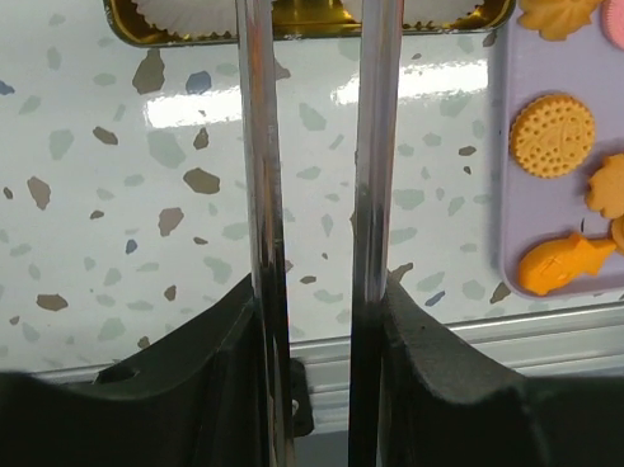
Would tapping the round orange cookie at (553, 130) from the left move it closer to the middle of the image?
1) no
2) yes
1
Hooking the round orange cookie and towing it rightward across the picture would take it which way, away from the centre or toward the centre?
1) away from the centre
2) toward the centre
1
